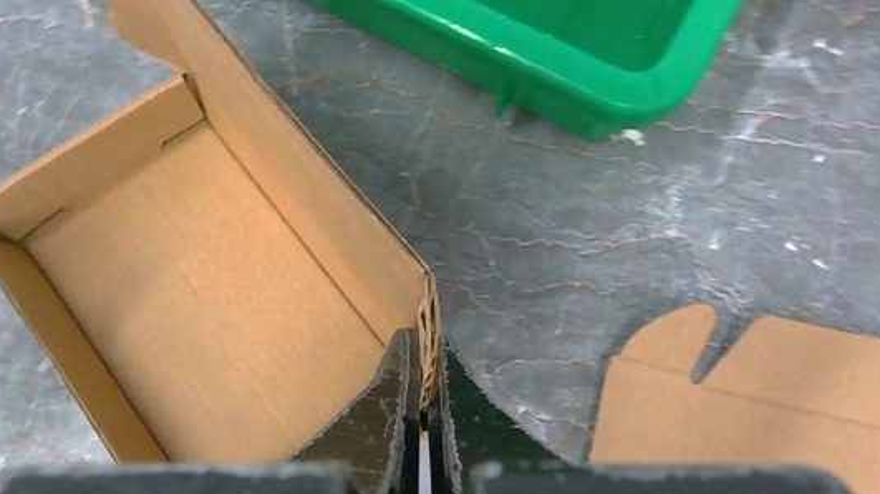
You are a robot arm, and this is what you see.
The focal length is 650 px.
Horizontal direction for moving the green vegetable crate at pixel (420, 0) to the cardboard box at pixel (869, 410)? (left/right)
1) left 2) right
2)
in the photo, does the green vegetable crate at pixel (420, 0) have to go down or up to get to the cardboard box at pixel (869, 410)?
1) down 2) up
1)
